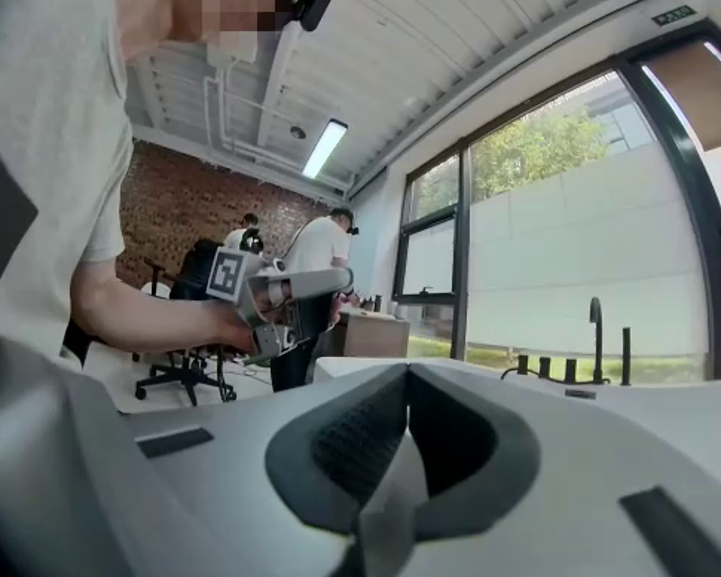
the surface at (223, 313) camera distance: 29.1 centimeters
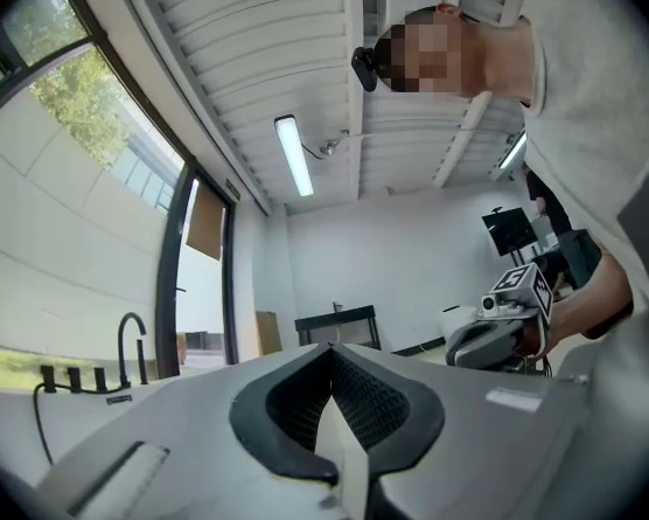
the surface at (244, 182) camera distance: 217.8 centimeters
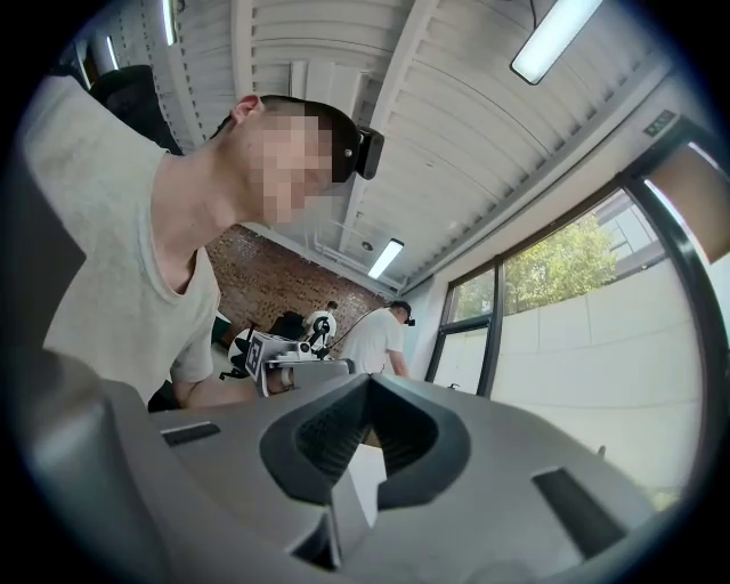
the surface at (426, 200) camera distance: 188.9 centimeters
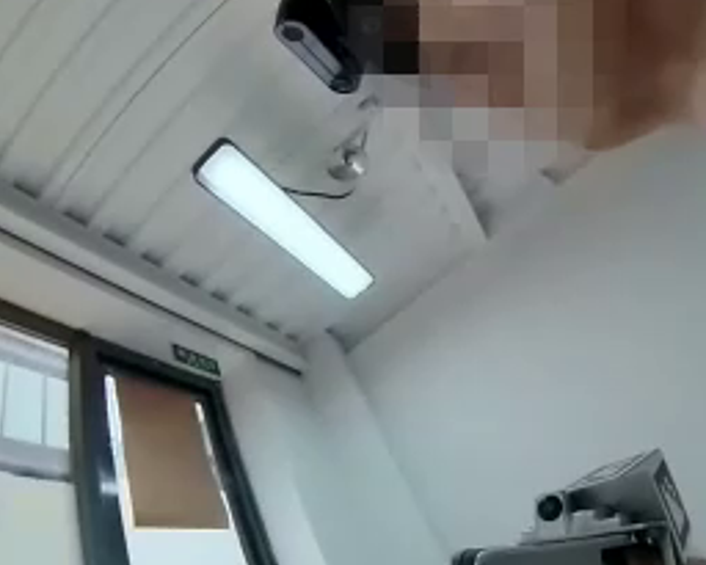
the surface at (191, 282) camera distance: 229.3 centimeters
